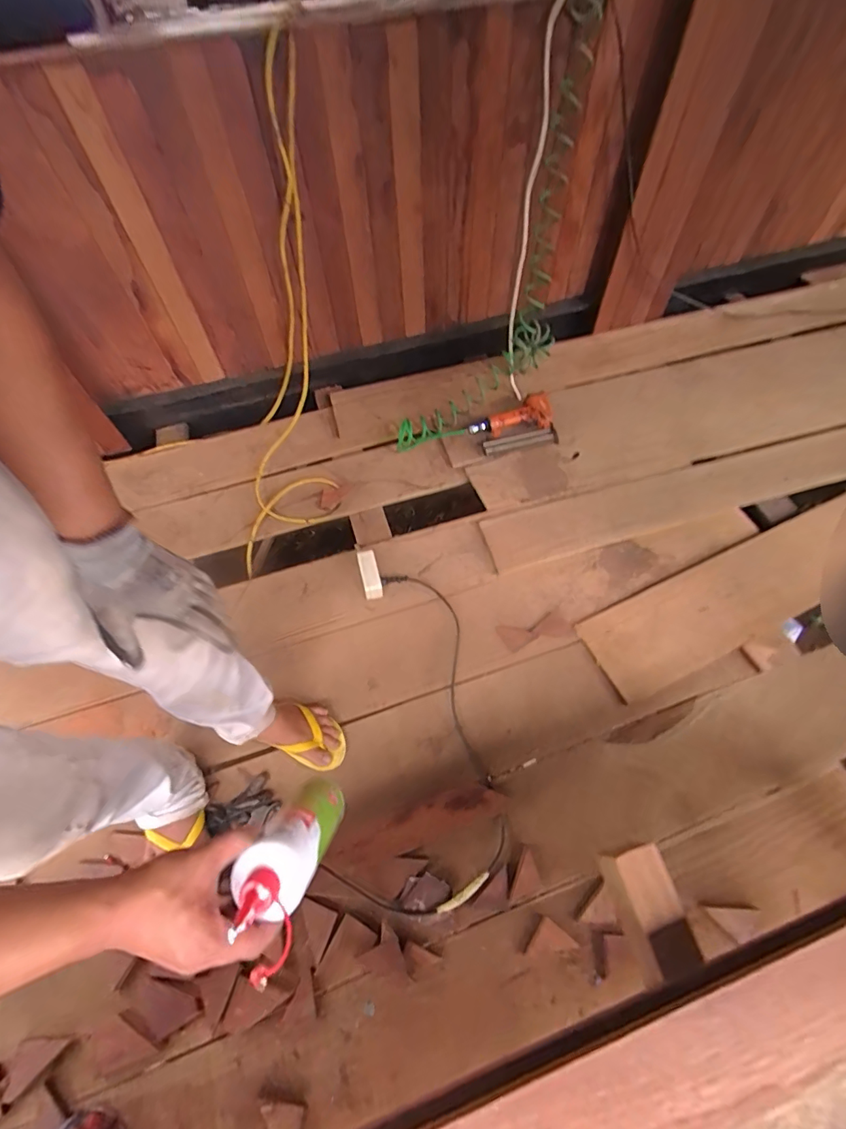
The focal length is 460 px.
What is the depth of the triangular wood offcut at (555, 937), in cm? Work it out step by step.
Opposite edges: (526, 946), (579, 946)
Real size ~ 8.6 cm
Apparent size = 579 - 526 = 53 px
Distance = focal length * real size / apparent size = 460 * 8.6 / 53 = 74.6 cm
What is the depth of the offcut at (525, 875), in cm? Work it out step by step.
Opposite edges: (527, 847), (514, 904)
Real size ~ 10.0 cm
Apparent size = sqrt((527 - 514)**2 + (904 - 847)**2) = 58 px
Distance = focal length * real size / apparent size = 460 * 10.0 / 58 = 79.3 cm
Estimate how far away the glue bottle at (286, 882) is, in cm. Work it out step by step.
Opposite edges: (330, 782), (249, 982)
Real size ~ 21.2 cm
Apparent size = sqrt((330 - 249)**2 + (982 - 782)**2) = 216 px
Distance = focal length * real size / apparent size = 460 * 21.2 / 216 = 45.1 cm
